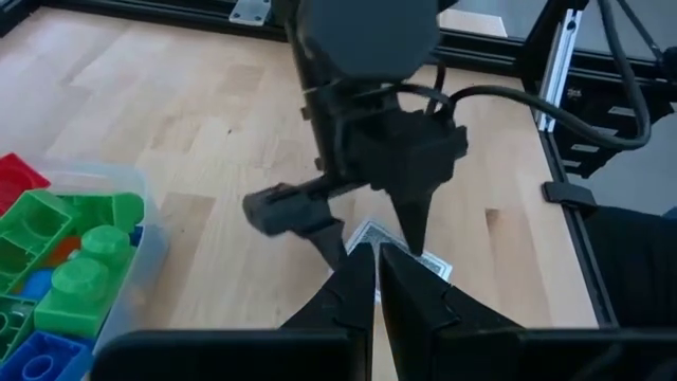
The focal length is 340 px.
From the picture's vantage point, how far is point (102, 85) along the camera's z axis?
0.42 metres

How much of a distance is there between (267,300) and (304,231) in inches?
3.95

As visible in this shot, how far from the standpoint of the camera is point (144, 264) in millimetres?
290

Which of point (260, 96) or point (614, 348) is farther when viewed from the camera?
point (260, 96)

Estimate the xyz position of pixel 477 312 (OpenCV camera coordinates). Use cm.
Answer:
(2.5, 2.2, 6.2)

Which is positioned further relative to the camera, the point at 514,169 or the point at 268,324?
the point at 514,169

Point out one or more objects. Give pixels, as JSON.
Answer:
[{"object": "clear tub", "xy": [148, 238]}]

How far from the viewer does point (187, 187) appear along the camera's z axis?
13.55 inches

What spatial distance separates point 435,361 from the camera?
0.198ft

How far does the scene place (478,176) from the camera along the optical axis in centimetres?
39.1

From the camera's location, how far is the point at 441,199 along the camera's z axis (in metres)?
0.37

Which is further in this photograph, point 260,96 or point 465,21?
point 465,21

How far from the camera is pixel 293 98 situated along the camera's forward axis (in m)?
0.44

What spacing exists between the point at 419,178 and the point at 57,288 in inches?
8.08

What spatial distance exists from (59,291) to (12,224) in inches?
3.02

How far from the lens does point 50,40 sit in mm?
454

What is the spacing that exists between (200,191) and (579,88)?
0.55 meters

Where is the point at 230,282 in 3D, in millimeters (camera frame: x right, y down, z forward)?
(-96, 76, 294)
